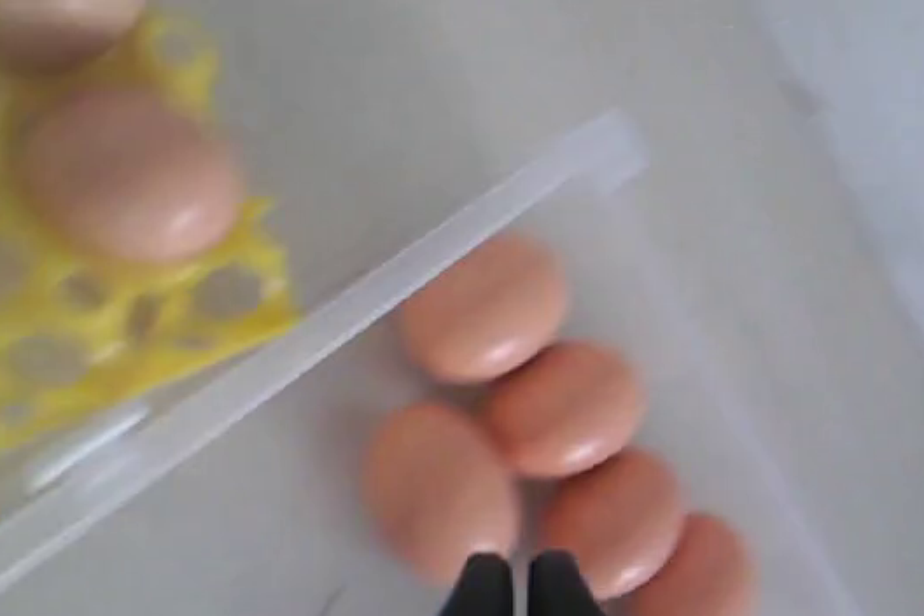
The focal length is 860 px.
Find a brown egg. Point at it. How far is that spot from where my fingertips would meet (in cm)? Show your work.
Where the fingertips would meet: pixel (530, 611), depth ≈ 12.0 cm
Brown egg: pixel (496, 307), depth ≈ 24.8 cm
Ahead = object depth − fingertip depth = 24.8 − 12.0 = 12.8 cm
Right of the fingertips ≈ -1.1 cm
Down from the fingertips ≈ -5.4 cm
Distance = √(ahead² + right² + down²) = √(12.8² + (-1.1)² + (-5.4)²) = 13.9 cm
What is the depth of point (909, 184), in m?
0.410
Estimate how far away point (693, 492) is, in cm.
34.3
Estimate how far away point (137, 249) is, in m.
0.173
